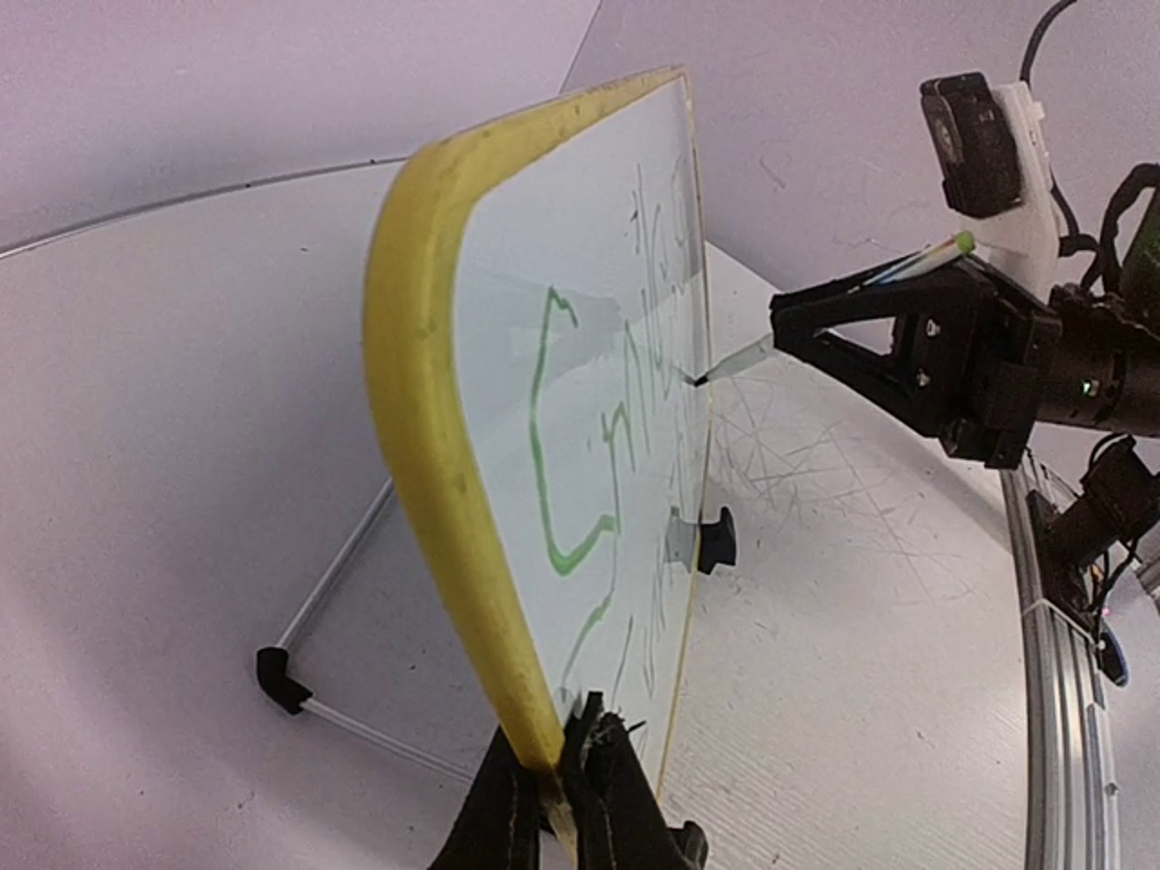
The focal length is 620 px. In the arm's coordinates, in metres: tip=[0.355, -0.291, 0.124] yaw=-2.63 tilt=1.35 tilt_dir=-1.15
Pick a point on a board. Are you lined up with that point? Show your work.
Board: pixel (537, 316)
Spot straight below the gripper: (566, 736)
Error right in the picture ≈ -0.025 m
Error up in the picture ≈ 0.029 m
Picture right, in the arm's axes = (cos(yaw), sin(yaw)) = (cos(-2.63), sin(-2.63)) = (-0.872, -0.490)
Picture up, in the arm's axes = (-sin(yaw), cos(yaw)) = (0.490, -0.872)
Move = error right × picture right + error up × picture up = -0.025 × (-0.872, -0.490) + 0.029 × (0.490, -0.872) = (0.036, -0.013) m
Goal = tip + move = (0.355, -0.291) + (0.036, -0.013) = (0.391, -0.304) m
Distance to move = √(0.036² + (-0.013)²) = 0.038 m
Lined up (within 0.02 m)? 0.038 ≥ 0.02, so no
